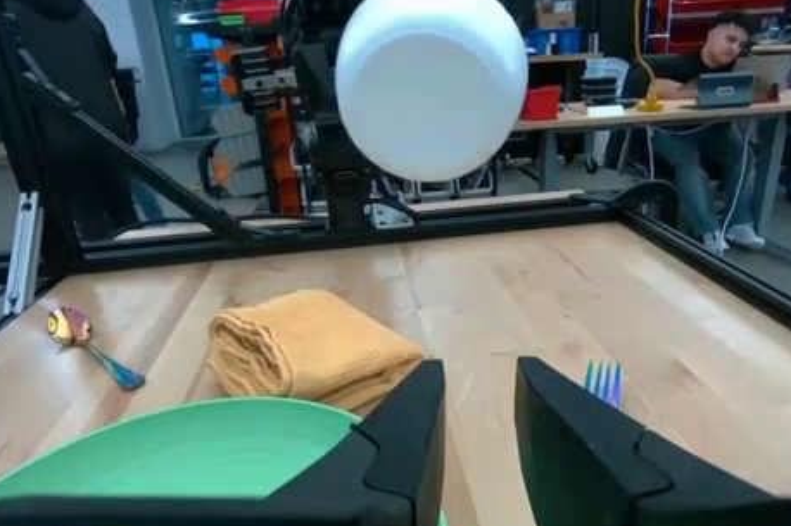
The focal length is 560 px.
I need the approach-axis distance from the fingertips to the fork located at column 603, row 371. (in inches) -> 10.1 inches
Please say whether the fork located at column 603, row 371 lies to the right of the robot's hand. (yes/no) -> yes
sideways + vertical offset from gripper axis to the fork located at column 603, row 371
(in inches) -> 4.6 inches right / 5.7 inches down
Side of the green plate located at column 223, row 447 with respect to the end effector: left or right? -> left
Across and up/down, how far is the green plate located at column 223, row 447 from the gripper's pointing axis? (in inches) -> 5.2 inches left / 6.0 inches down
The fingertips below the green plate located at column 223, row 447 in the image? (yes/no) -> no
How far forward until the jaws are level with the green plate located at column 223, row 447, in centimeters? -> 18.0 centimeters
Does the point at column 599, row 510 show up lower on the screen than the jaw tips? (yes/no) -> yes
